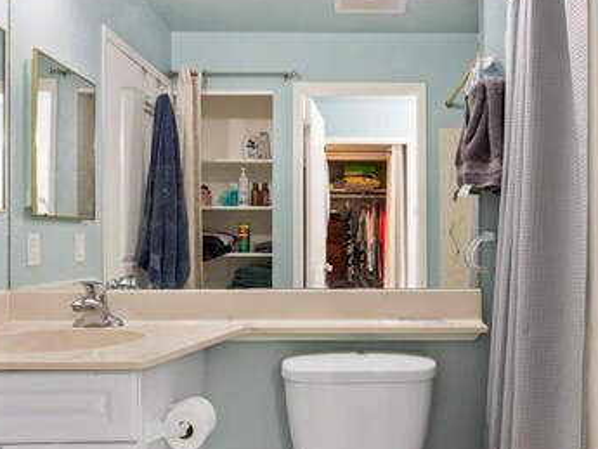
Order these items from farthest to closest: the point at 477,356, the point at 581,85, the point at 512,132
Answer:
the point at 477,356
the point at 512,132
the point at 581,85

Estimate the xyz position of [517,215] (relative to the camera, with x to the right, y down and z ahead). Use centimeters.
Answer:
(55, -2, 138)

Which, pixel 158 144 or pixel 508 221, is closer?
pixel 508 221

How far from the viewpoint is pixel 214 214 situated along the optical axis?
1834 millimetres

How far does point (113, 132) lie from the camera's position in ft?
6.29

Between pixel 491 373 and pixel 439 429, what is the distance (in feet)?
1.03

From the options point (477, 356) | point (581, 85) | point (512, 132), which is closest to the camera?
point (581, 85)

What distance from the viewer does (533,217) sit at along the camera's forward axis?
130cm

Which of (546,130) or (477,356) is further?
(477,356)

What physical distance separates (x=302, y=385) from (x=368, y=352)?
25 centimetres

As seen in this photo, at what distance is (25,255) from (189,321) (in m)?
0.56

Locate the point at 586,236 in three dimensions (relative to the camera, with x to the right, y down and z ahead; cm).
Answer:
(65, 3, 123)

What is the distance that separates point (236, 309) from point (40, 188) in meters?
0.73

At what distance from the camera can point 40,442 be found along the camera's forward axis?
51.2 inches

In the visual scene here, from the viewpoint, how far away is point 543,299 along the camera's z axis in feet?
4.22

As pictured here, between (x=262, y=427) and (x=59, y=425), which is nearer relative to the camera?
(x=59, y=425)

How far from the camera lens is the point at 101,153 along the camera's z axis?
6.33ft

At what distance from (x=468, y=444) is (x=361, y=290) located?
0.59 metres

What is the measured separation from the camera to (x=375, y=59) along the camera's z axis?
178cm

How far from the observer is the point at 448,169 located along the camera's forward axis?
174 cm

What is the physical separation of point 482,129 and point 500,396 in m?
0.75

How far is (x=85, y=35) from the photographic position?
6.34 ft

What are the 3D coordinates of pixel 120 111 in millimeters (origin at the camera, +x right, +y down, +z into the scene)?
(-563, -360, 1919)
